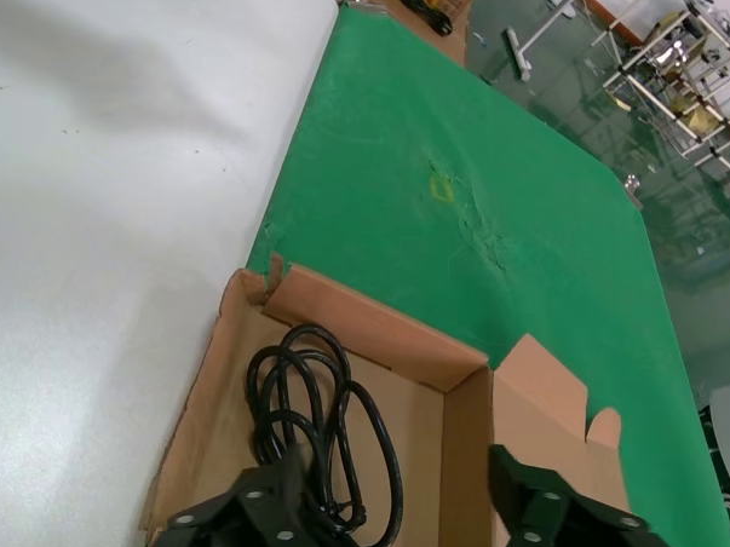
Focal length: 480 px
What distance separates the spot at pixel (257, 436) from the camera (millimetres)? Approximately 296mm.
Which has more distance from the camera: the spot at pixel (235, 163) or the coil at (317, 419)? The spot at pixel (235, 163).
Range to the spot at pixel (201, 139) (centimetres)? Approximately 40.2cm.
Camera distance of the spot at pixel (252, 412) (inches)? Approximately 12.1in.
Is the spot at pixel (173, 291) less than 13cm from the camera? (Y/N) N.
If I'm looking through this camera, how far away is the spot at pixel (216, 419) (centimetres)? Approximately 29.1cm.
